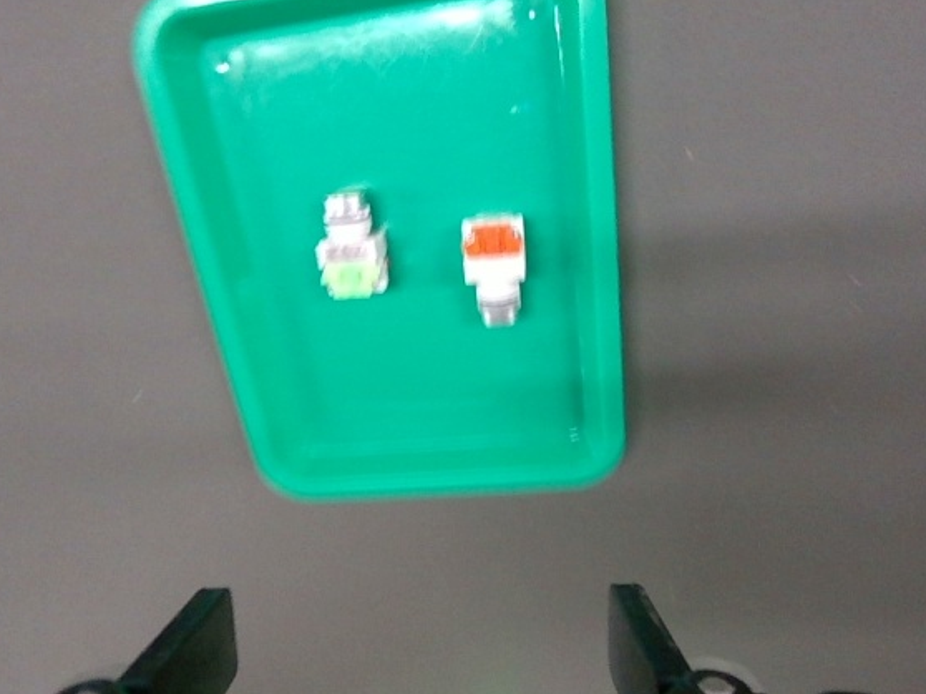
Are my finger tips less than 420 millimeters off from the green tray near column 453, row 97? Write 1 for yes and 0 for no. 1
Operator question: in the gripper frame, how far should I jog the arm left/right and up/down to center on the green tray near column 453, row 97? right: 3 millimeters, up: 213 millimeters
